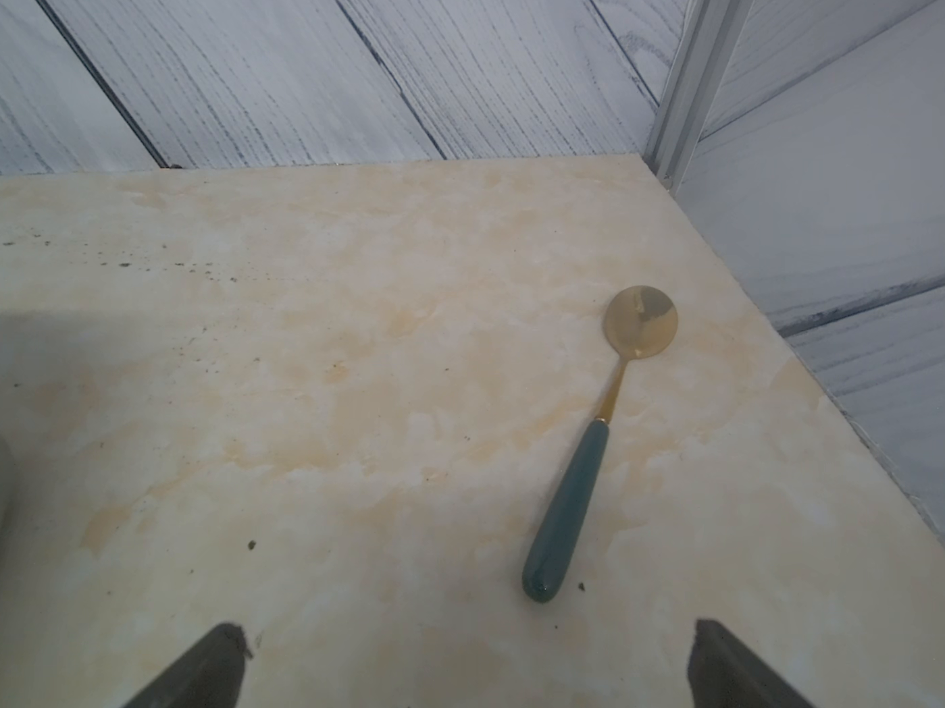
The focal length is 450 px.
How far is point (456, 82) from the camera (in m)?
0.363
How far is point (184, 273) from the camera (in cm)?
27.9
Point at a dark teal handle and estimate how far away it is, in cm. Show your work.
Location: (561, 523)
Edge pixels: (534, 600), (598, 418)
Span in pixels = √((598 − 534)² + (600 − 418)²) = 193 px
True span ≈ 8.4 cm
Distance = focal length × true span / span in pixels = 450 × 8.4 / 193 = 19.6 cm
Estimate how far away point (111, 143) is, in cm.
34.1
